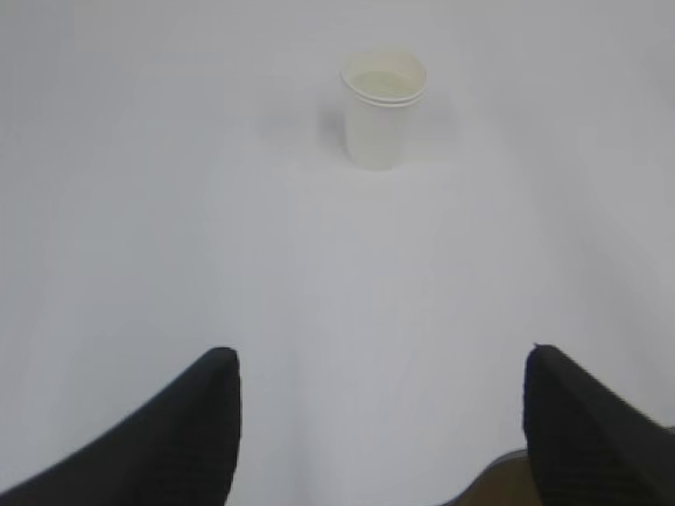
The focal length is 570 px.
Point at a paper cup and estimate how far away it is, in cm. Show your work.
Location: (381, 79)
Edges: (384, 50), (384, 169)
Apparent span = 169 − 50 = 119 px
Real span ≈ 9.8 cm
Depth = focal length × real span ÷ apparent span = 570 × 9.8 ÷ 119 = 46.9 cm
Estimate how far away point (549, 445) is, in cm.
10.3
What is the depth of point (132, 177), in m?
0.474
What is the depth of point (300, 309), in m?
0.408
